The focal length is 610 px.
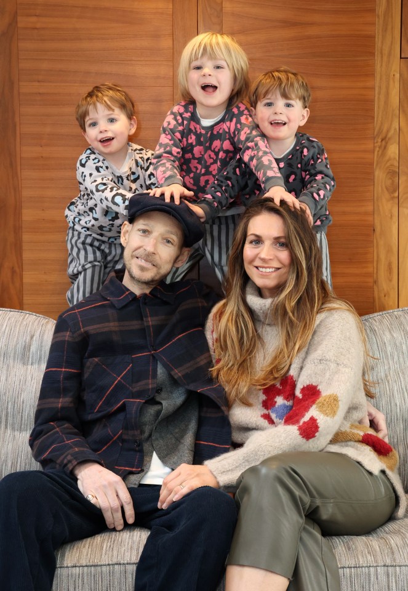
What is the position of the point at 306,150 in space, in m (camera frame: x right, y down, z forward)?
(0.38, -0.54, 2.28)

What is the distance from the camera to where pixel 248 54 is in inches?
98.3

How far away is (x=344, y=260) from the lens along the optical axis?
2613mm

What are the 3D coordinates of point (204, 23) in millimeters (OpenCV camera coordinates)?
(2, -1098, 2475)

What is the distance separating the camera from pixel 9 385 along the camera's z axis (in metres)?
2.02

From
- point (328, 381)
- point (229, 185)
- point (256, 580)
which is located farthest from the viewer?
point (229, 185)

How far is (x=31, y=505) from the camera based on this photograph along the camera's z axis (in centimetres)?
142

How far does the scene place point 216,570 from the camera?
1.36 metres

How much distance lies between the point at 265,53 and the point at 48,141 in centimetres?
96

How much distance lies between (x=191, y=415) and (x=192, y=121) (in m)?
1.13

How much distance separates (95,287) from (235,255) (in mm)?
700

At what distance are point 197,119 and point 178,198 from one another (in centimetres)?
53

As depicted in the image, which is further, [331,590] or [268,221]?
[268,221]

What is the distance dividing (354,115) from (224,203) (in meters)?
0.78

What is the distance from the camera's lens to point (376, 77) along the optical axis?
2.53 metres

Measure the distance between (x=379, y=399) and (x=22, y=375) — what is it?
3.91 feet

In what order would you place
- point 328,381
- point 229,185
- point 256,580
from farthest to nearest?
point 229,185 > point 328,381 > point 256,580

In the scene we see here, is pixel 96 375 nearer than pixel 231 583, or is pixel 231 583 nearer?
pixel 231 583

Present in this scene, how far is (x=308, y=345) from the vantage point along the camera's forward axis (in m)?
1.73

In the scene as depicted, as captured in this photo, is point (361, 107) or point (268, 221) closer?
point (268, 221)

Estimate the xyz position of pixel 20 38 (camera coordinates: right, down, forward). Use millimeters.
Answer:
(-743, -1037, 2473)

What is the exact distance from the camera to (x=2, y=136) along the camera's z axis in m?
2.50

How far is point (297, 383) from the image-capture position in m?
1.68
